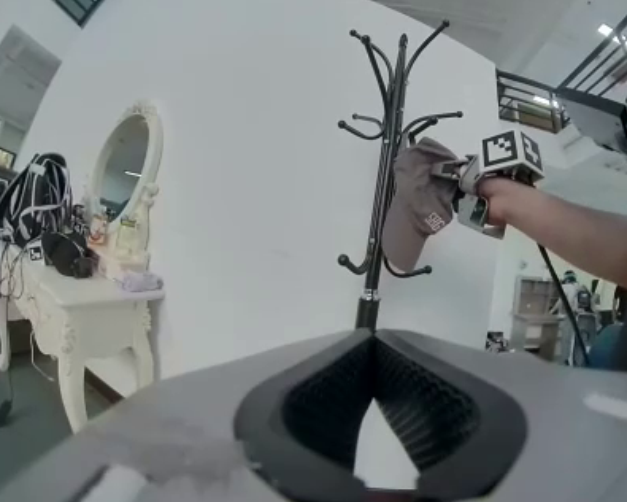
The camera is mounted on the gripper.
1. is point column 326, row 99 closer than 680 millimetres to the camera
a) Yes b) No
b
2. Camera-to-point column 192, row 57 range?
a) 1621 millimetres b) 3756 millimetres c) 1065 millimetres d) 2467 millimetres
c
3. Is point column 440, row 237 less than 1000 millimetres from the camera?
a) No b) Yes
b
